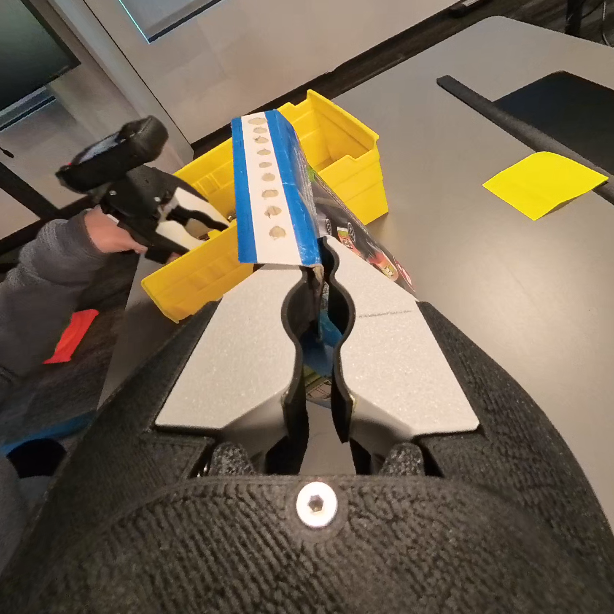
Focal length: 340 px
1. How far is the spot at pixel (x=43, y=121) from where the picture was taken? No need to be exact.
approx. 2.39 metres
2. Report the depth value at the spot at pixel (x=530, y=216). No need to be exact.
approx. 0.31 metres
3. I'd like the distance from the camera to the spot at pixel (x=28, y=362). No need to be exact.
approx. 0.41 metres
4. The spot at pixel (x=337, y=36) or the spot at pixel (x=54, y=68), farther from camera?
the spot at pixel (x=337, y=36)
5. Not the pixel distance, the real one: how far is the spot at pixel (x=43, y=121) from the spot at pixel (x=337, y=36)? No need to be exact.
approx. 2.22 metres
